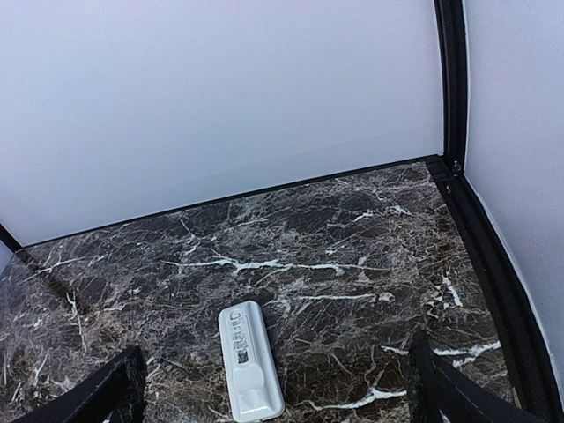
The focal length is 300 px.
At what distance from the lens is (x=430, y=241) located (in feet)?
1.048

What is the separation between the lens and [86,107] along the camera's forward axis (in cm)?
43.0

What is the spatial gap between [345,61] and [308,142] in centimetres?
13.8

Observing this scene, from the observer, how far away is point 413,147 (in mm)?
444

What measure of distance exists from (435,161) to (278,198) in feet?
0.853

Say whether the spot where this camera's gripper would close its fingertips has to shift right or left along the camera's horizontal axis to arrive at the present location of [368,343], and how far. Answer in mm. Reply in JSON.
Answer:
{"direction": "right", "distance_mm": 91}

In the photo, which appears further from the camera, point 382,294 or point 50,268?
point 50,268

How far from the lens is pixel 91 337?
1.212 ft

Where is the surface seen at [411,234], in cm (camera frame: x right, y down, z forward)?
(16.5, 2.7, 33.6)

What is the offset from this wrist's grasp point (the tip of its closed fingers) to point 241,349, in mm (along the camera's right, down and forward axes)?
(-33, 83, 183)

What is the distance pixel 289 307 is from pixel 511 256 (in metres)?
0.286

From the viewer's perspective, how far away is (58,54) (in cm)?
36.1

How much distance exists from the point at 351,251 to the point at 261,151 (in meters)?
0.220

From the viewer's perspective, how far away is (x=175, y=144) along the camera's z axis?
1.553 ft

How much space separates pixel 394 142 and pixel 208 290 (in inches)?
13.87

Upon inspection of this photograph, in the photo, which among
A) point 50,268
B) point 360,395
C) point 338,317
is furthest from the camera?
point 50,268

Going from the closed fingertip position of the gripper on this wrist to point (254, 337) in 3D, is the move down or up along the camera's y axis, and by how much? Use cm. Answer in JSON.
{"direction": "down", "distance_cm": 7.3}

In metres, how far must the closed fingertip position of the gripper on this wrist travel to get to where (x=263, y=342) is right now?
0.202

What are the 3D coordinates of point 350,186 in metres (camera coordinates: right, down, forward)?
(0.112, -0.038, 0.433)

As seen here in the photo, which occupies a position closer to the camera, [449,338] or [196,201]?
[449,338]

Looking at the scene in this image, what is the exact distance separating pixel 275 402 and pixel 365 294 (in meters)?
0.143

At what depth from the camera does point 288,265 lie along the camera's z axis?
365 mm

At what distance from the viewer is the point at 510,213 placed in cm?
29.2

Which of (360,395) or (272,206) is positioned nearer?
(360,395)

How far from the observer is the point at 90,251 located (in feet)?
1.767

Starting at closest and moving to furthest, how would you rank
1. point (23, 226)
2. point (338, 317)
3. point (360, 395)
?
point (360, 395), point (338, 317), point (23, 226)

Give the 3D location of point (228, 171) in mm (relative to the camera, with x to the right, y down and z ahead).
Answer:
(-76, -69, 502)
